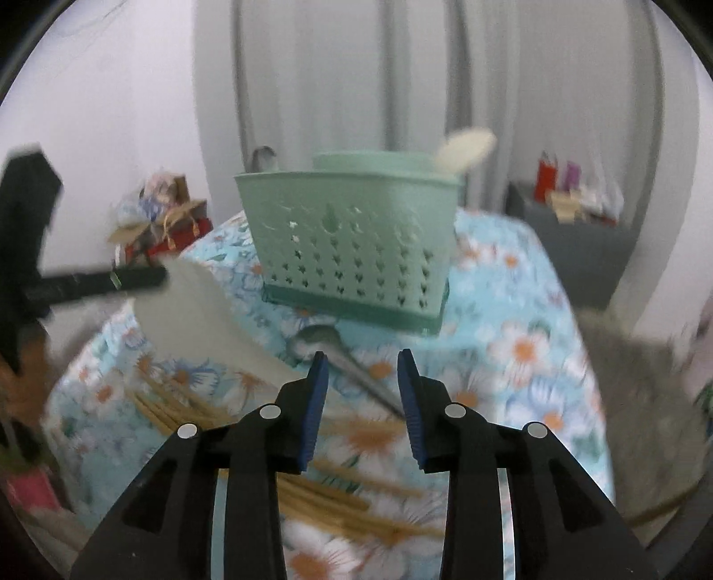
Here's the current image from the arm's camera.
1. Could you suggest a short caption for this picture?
Green basket and utensils on a table
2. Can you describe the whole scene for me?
A pale green basket with small cut-out holes stands on a table covered in a blue flowered cloth, with thin wooden sticks and a dark-headed utensil lying in front of it. Black gripper fingers reach in from the bottom, and another dark gripper on the left is by a pale, flat utensil. Behind the table are light grey curtains, a pile of assorted items on the left and a dark grey cabinet with things on top on the right.
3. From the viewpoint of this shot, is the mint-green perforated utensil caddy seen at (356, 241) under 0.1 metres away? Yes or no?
No
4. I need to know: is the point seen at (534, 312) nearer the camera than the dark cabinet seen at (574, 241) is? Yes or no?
Yes
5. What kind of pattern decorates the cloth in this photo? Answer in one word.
Floral
